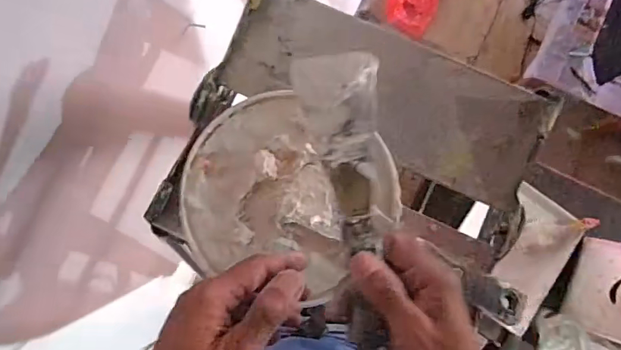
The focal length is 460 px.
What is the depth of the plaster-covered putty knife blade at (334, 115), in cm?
29.8
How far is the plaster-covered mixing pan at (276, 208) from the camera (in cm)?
38.2
